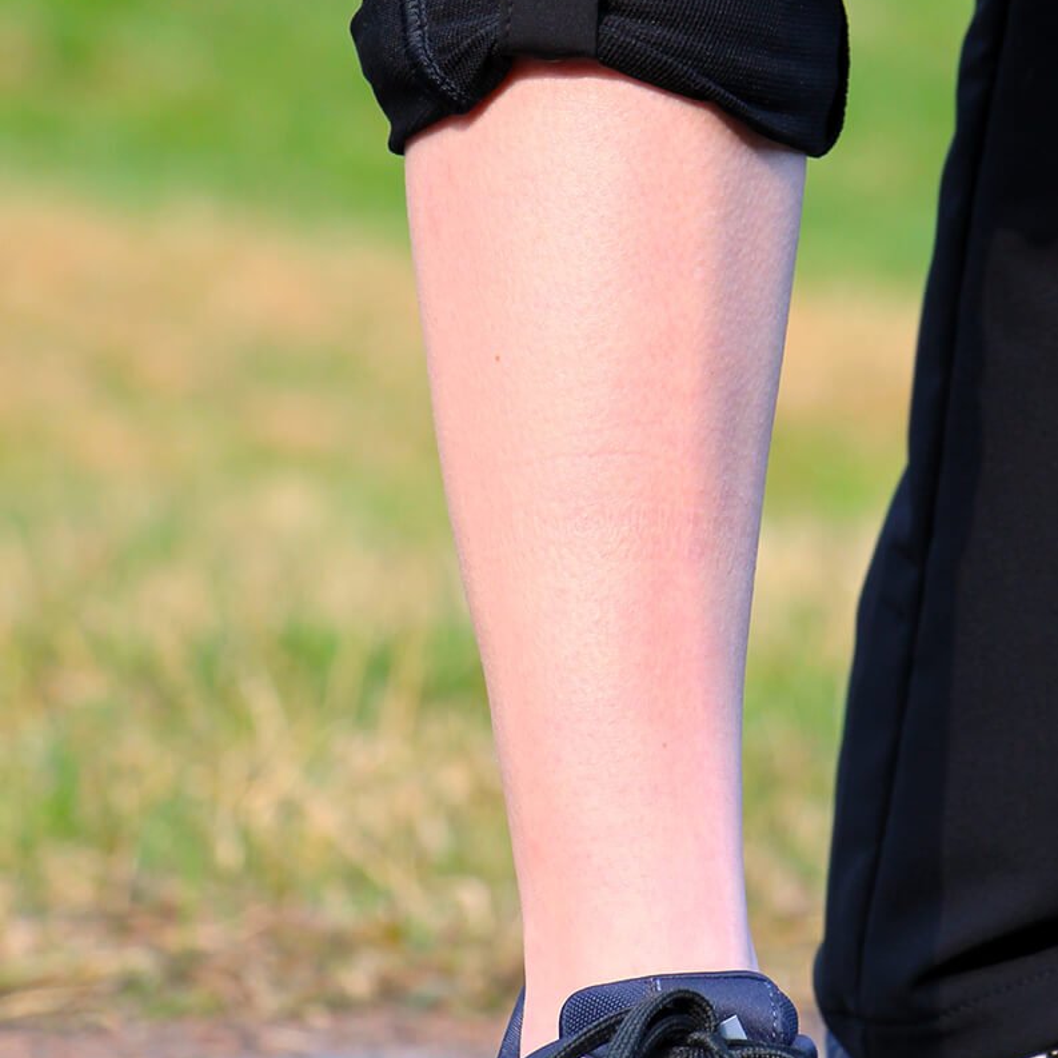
Please tell me the depth of the pant cuff at pixel (643, 27) as seen from the camera. Give it in millimeters.
967 millimetres

